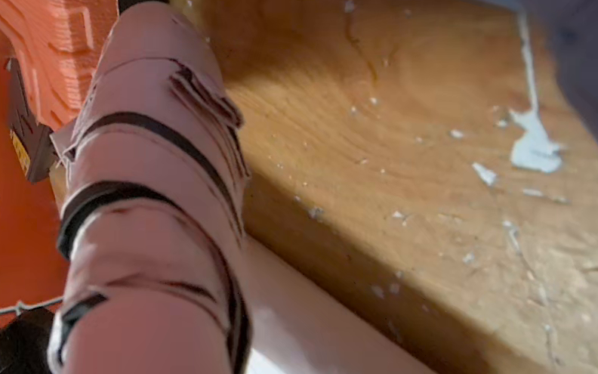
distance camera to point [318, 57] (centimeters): 17.0
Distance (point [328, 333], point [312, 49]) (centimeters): 8.8
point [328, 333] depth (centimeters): 18.3
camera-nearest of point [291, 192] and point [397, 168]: point [397, 168]
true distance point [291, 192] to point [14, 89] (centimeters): 40.0
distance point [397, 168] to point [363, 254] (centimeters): 3.8
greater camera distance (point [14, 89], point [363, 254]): point [14, 89]
